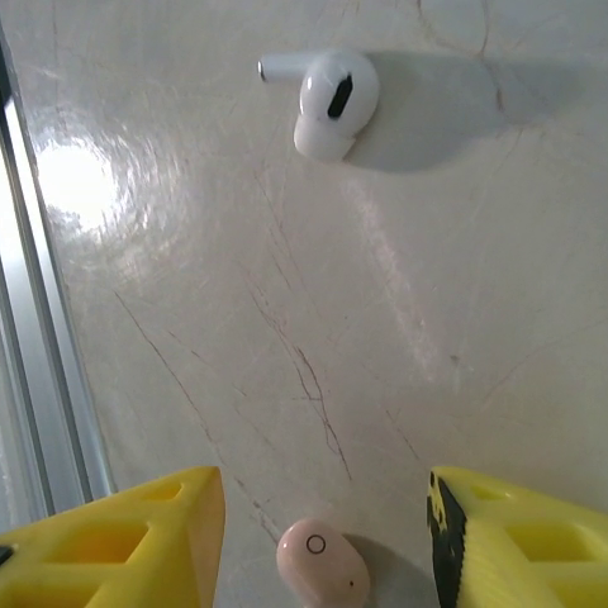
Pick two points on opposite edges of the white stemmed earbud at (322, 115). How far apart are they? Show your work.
Real span: about 2.1 cm
Opposite edges: (317, 52), (326, 159)
Span in pixels = sqrt((326 - 317)^2 + (159 - 52)^2) = 107 px
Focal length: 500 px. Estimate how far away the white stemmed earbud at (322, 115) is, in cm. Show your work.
Distance from the camera = focal length * real span / span in pixels = 500 * 2.1 / 107 = 9.8 cm
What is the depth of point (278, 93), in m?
0.12
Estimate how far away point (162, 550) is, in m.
0.06
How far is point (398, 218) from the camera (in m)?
0.10
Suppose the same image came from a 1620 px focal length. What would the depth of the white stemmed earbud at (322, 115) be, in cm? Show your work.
Distance from the camera = focal length * real span / span in pixels = 1620 * 2.1 / 107 = 31.8 cm
